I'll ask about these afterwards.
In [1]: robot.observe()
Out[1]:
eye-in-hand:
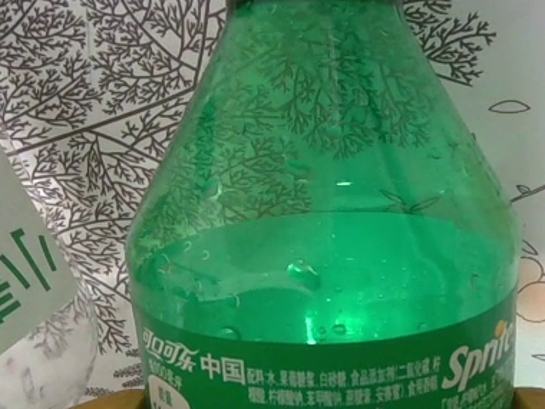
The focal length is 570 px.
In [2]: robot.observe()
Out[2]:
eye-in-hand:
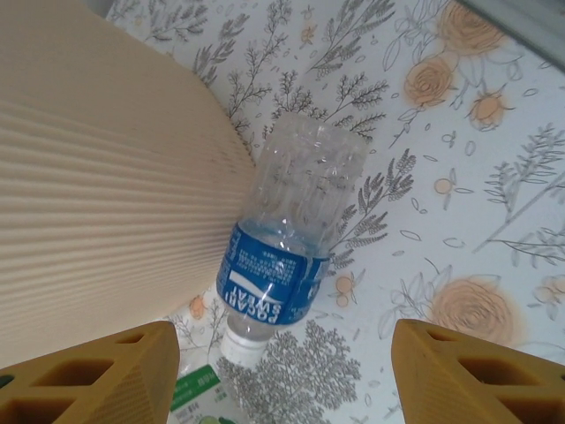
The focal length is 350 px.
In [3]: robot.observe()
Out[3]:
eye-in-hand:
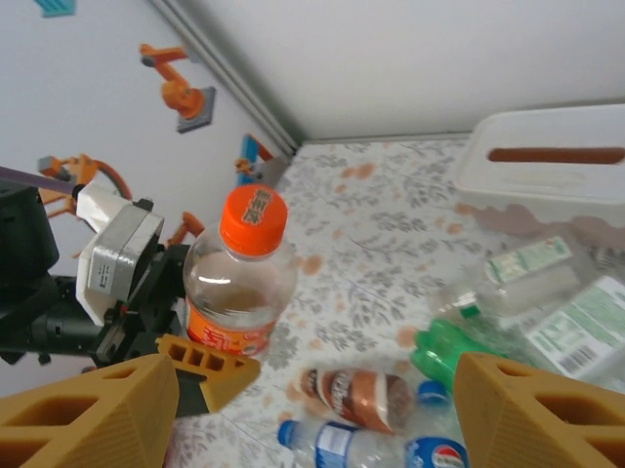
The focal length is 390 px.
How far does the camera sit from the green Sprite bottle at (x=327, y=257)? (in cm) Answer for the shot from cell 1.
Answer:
6.5 cm
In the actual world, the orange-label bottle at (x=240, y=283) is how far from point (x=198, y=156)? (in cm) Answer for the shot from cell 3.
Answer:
67.0 cm
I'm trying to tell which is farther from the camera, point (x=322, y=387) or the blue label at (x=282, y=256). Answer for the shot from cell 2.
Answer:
point (x=322, y=387)
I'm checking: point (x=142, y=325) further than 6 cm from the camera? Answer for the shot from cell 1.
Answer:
yes
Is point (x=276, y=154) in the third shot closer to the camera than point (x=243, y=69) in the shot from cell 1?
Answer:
no
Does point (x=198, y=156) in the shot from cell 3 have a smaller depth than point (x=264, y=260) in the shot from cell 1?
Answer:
no
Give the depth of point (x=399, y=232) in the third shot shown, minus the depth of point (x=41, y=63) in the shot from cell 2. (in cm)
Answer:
43.7 cm
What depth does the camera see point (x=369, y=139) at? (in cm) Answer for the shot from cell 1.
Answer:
7.0 cm
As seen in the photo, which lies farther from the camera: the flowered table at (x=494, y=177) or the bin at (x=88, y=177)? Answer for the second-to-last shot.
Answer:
the flowered table
